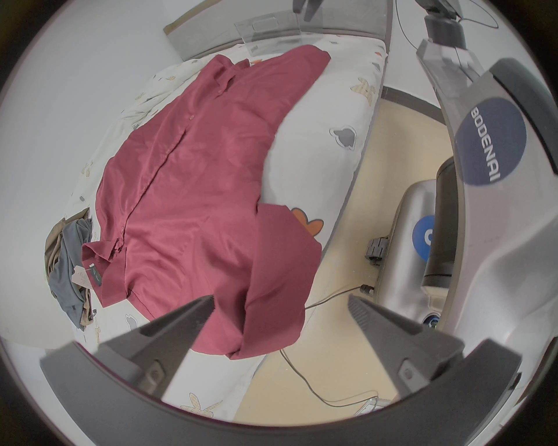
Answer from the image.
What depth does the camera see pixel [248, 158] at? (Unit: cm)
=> In camera coordinates, pixel [248, 158] has a depth of 15.9 centimeters.
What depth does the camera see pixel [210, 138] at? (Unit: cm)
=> In camera coordinates, pixel [210, 138] has a depth of 21.6 centimeters.
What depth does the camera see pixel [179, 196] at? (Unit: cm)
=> In camera coordinates, pixel [179, 196] has a depth of 18.4 centimeters.
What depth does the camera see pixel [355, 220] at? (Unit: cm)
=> In camera coordinates, pixel [355, 220] has a depth of 47.6 centimeters.
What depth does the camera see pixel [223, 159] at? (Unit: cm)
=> In camera coordinates, pixel [223, 159] has a depth of 18.5 centimeters.
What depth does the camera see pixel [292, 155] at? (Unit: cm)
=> In camera coordinates, pixel [292, 155] has a depth of 18.0 centimeters.
